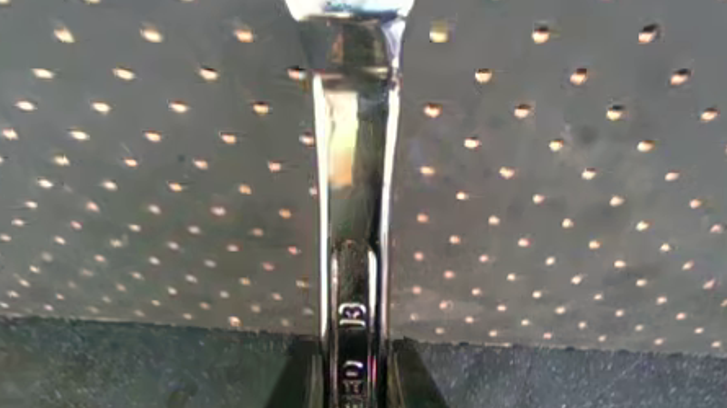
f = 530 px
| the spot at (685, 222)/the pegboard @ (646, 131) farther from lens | the spot at (685, 222) |
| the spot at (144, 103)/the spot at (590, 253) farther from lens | the spot at (590, 253) |
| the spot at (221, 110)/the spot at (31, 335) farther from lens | the spot at (31, 335) |
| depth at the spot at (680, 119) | 155 mm |
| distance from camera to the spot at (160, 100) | 160 mm |
